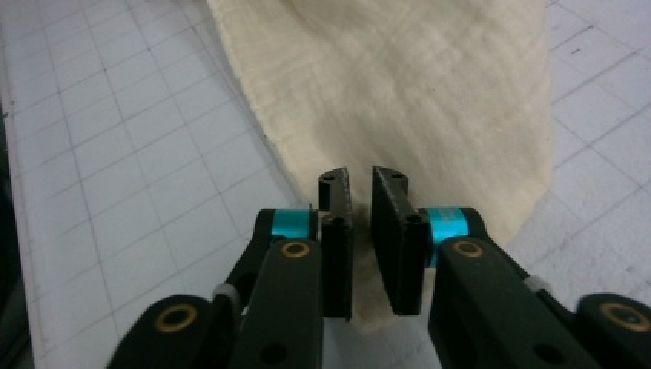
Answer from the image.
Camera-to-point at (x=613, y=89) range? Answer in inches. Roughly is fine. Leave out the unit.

5

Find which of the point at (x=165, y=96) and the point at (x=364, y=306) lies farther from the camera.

point at (x=165, y=96)

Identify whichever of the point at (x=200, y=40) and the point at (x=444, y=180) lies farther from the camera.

point at (x=200, y=40)

